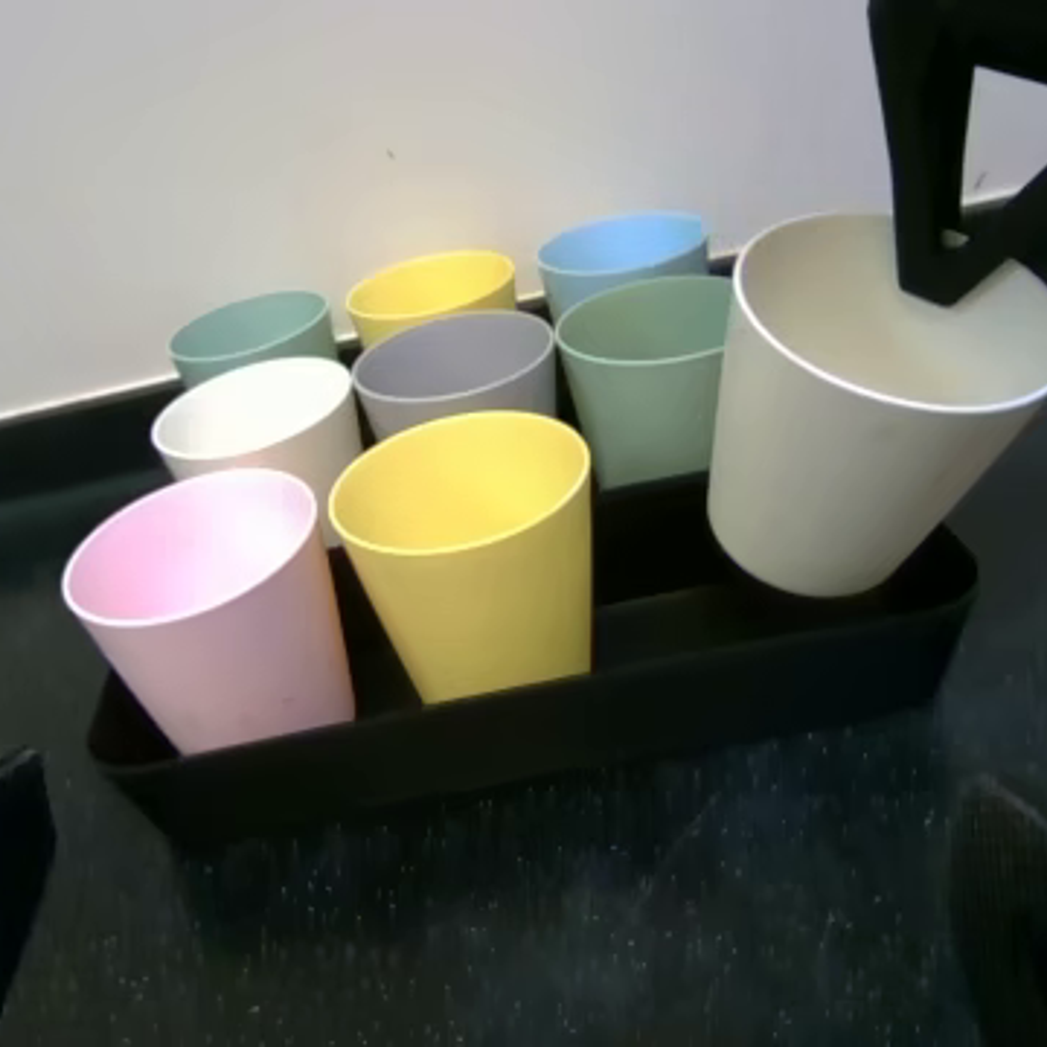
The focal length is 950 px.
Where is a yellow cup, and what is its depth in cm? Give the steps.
Location: (458, 510)
Edges: (447, 420), (500, 688)
Size in pixels = √((500 - 447)² + (688 - 420)²) = 273 px
Physical size ≈ 8.6 cm
Distance = focal length · physical size / size in pixels = 950 · 8.6 / 273 = 29.9 cm
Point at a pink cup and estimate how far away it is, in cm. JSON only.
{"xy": [199, 577], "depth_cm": 30.3}
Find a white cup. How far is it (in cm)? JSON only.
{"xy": [833, 338], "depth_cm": 24.0}
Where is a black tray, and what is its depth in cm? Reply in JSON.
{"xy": [737, 664], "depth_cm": 25.8}
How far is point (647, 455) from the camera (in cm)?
35.1
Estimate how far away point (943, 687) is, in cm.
28.6
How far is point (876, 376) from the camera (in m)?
0.243
